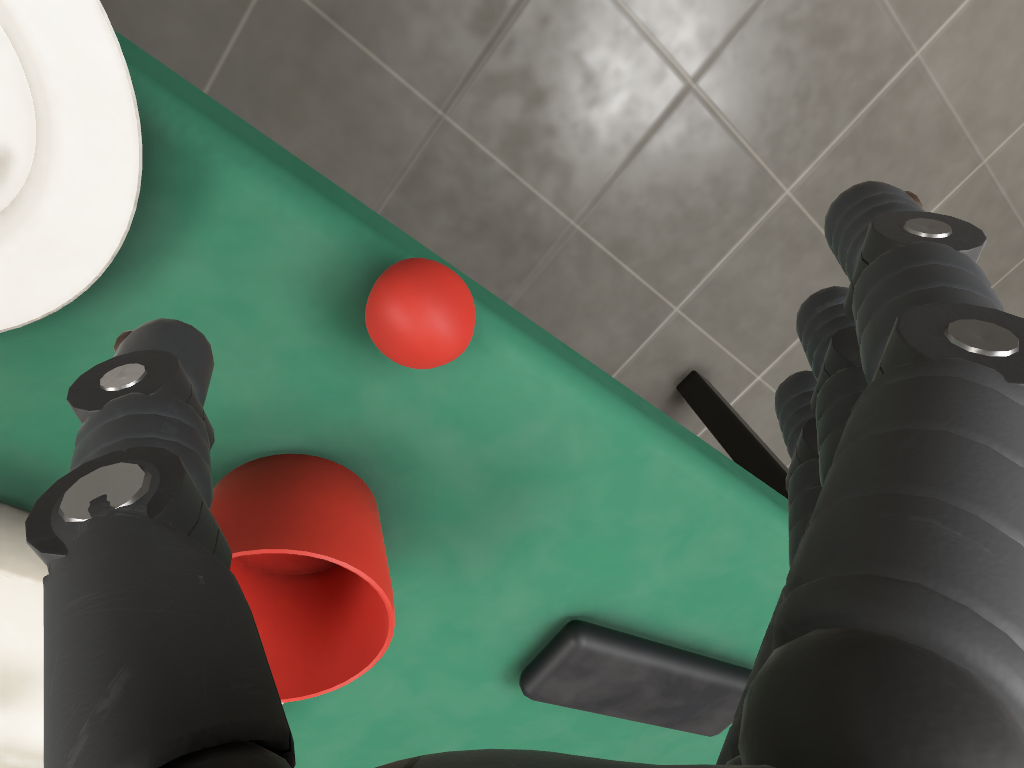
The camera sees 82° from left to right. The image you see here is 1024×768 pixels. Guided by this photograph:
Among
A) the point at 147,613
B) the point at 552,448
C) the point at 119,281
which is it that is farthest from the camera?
the point at 552,448

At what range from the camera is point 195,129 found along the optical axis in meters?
0.236

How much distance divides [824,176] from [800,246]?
13.8 centimetres

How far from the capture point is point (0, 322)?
9.42 inches

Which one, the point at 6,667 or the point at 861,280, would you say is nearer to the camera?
the point at 861,280

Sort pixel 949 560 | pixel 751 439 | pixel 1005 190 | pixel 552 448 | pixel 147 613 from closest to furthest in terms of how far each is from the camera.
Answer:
pixel 949 560, pixel 147 613, pixel 552 448, pixel 751 439, pixel 1005 190

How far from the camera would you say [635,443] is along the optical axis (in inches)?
14.17

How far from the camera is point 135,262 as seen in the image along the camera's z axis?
0.832 feet

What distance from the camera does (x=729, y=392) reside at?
4.517 feet

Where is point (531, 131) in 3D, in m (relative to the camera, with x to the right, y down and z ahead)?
(0.033, -0.427, 0.997)

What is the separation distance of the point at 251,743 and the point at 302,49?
1015 mm

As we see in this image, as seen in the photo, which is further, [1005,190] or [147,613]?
[1005,190]

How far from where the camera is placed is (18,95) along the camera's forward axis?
0.212m

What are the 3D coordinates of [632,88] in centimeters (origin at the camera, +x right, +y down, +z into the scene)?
(20.2, -49.6, 99.2)

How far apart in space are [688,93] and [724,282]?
14.99 inches

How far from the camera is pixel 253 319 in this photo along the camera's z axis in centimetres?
27.6

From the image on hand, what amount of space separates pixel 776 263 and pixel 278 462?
1.167 m

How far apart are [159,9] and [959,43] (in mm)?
1313

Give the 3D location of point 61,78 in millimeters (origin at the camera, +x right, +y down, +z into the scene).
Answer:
(-155, -105, 204)

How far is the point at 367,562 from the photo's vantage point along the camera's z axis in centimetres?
27.3

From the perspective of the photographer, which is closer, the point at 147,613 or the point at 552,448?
the point at 147,613

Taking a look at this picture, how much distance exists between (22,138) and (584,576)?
0.380 m

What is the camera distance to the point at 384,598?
276mm
